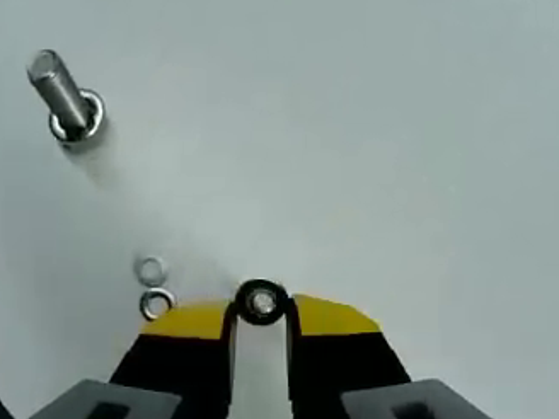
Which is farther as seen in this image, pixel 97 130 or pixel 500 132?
pixel 500 132

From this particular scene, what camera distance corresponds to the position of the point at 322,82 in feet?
0.74

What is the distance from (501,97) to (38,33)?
381 mm

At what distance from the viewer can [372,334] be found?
8.8cm

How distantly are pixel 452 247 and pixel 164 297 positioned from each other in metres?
0.17

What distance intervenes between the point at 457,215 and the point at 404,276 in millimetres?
56

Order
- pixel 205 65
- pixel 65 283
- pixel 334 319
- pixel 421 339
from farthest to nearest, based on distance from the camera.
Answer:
pixel 205 65
pixel 421 339
pixel 65 283
pixel 334 319

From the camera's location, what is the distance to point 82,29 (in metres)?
0.21

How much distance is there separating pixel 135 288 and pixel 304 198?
0.345 feet

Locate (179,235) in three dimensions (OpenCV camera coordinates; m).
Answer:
(-0.053, 0.015, 0.188)

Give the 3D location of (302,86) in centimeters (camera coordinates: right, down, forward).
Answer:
(1.6, -7.9, 22.3)

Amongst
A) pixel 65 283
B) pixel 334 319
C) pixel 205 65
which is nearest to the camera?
pixel 334 319

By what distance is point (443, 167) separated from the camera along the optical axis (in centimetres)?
22.3

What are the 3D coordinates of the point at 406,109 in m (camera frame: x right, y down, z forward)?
(0.089, -0.065, 0.231)

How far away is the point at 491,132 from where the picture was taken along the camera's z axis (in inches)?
9.40

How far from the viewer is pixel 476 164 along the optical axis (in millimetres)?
228

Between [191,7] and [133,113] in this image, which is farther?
[191,7]

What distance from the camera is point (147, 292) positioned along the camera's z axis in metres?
0.18

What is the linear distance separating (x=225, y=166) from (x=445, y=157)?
0.479 feet

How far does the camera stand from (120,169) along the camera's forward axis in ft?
0.63

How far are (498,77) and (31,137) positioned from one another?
36.5cm

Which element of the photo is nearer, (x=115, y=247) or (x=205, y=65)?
(x=115, y=247)

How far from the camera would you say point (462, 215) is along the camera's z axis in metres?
0.22
